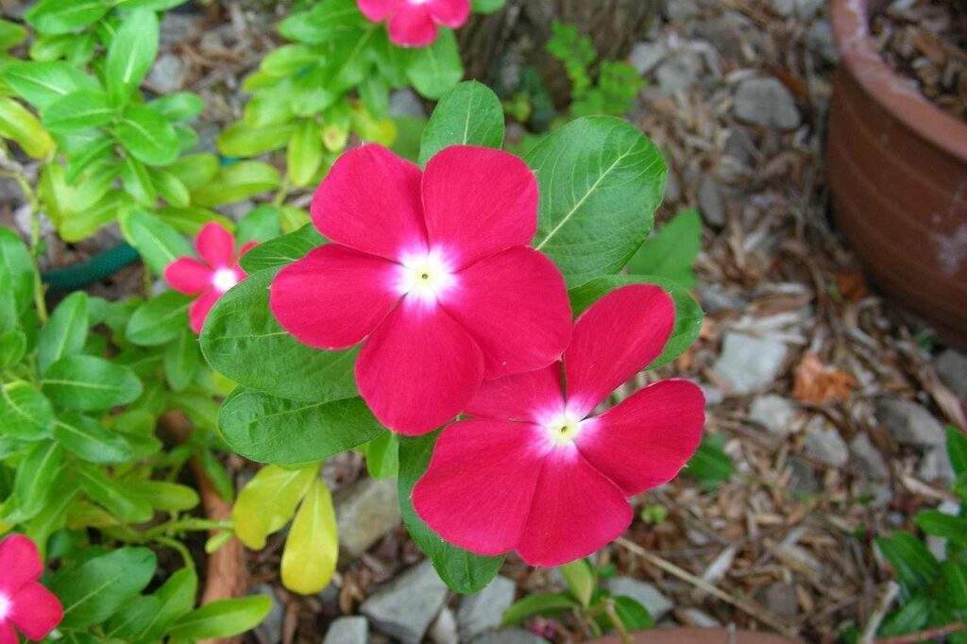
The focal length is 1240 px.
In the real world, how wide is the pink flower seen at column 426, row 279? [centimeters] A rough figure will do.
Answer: 4 cm
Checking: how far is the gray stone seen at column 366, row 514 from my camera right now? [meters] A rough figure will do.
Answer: 0.33 m
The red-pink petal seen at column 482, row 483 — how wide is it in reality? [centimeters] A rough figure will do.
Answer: 2 cm
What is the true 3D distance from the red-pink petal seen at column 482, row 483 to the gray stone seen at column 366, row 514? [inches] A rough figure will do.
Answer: 6 in
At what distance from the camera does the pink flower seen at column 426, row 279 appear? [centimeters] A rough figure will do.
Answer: 17 cm
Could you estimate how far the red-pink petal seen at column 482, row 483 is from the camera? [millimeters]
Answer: 172 mm
